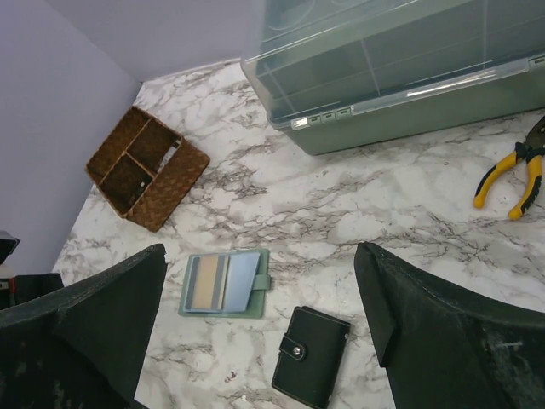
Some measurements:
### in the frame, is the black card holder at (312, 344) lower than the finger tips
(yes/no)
yes

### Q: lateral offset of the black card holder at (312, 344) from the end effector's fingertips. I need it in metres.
right: 0.053 metres

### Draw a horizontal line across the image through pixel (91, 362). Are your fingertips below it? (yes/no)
no

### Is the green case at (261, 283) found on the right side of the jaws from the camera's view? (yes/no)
no

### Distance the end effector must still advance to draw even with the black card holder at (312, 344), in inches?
around 2.1 inches

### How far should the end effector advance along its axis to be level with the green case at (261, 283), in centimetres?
around 15.0 centimetres

